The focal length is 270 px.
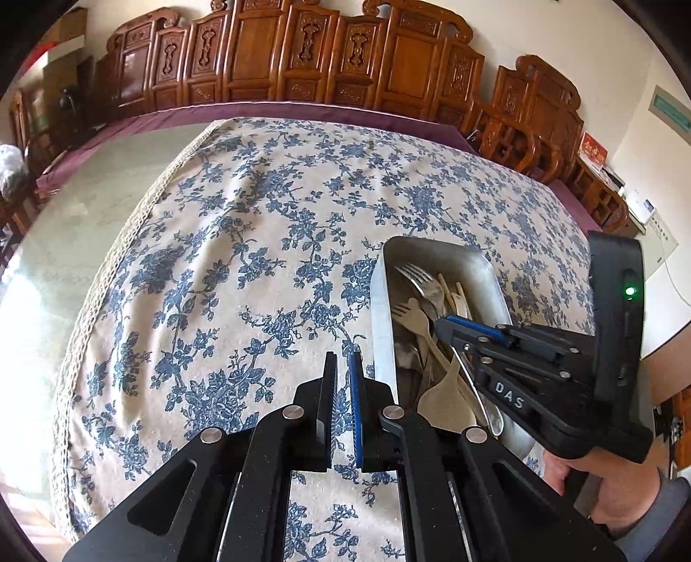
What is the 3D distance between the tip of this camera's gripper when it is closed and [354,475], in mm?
108

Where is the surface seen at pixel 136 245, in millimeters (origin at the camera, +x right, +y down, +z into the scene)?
(-257, -60, 249)

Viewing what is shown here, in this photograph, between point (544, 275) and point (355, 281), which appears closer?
point (355, 281)

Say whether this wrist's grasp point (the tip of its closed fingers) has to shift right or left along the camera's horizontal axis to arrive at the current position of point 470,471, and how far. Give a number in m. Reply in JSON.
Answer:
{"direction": "right", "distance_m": 0.033}

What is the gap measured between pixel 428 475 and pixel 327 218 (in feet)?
0.996

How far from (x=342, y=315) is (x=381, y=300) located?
50 millimetres

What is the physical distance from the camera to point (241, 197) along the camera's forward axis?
0.308 m

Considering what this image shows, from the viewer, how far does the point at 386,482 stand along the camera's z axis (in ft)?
0.548

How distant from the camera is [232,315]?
0.743 ft

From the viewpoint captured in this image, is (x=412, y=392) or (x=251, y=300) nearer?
(x=412, y=392)

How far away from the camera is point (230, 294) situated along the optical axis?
237 millimetres

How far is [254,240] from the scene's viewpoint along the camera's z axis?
281 millimetres

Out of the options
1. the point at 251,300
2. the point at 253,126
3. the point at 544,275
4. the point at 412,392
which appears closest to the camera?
the point at 412,392

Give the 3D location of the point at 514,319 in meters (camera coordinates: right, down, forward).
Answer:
(0.208, 0.031, 0.279)

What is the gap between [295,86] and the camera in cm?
89.3

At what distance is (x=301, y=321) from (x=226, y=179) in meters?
0.260

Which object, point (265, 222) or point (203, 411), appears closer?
point (203, 411)

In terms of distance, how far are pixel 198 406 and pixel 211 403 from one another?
0.012 metres

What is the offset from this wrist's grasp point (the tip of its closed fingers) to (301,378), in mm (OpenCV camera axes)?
(-35, 34, 75)

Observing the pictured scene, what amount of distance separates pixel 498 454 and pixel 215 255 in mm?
282

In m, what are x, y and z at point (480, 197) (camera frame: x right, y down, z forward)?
(0.255, -0.183, 0.433)

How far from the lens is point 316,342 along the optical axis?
0.741 feet

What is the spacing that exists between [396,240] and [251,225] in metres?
0.169

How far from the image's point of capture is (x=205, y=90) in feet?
2.747

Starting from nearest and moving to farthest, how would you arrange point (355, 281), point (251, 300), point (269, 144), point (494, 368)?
point (494, 368)
point (251, 300)
point (355, 281)
point (269, 144)

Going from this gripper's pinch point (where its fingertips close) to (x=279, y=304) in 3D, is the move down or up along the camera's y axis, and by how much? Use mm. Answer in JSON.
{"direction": "up", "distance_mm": 26}

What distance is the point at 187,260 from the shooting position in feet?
0.818
